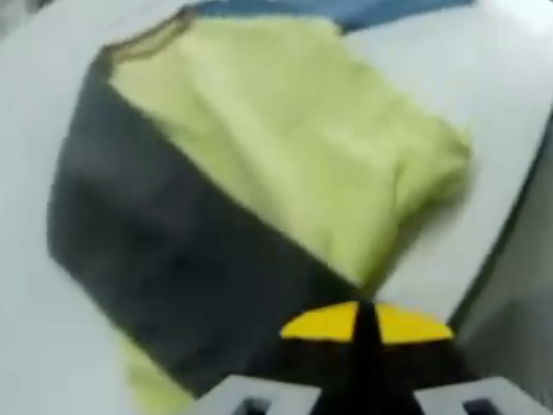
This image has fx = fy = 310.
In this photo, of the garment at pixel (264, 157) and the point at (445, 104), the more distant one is the point at (445, 104).
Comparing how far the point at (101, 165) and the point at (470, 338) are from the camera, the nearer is the point at (470, 338).
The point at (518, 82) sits 9.2 inches from the camera.
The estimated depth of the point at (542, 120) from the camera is 8.1 inches.
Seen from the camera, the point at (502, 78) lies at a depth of 9.4 inches.
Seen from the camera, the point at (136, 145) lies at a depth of 8.6 inches.
